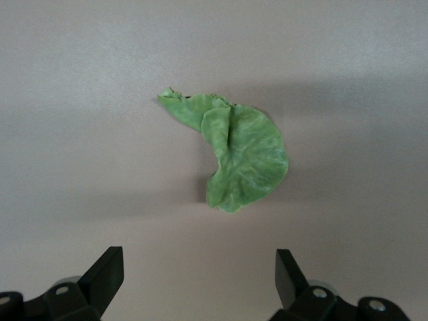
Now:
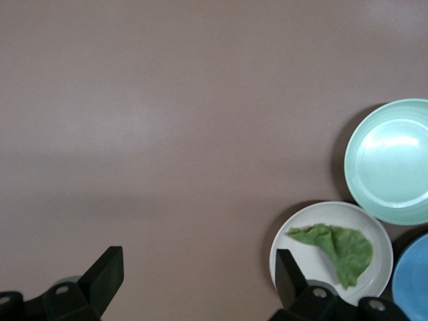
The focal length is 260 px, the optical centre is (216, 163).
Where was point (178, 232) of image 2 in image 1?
[318, 201]
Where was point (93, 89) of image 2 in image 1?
out of view
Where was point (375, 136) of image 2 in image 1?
out of view
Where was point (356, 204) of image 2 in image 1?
out of view
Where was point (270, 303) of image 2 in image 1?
out of view
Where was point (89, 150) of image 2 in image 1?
[153, 76]
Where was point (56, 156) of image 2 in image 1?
[92, 95]
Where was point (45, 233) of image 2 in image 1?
[97, 227]
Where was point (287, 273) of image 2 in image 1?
on the gripper
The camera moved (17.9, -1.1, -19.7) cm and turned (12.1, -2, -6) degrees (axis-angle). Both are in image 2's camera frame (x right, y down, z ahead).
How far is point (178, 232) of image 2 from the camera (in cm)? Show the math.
Same point in image 1: (318, 201)
Lens distortion: small
Without the rotation = (318, 201) rotated by (-12.1, 2, 6) degrees = (327, 273)
Parallax in x = 327 - 178 = 149 px
Pixels from centre = 327 - 216 = 111 px
Depth = (focal length × move right - pixels from centre × move ahead) / parallax = (260 × 17.9 - 111 × (-19.7)) / 149 = (4654 - (-2186.7)) / 149 = 6840.7 / 149 = 45.9 cm
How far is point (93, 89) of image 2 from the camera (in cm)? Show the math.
Same point in image 1: out of view, so can't triangulate
Depth by eye ≈ 44.5 cm
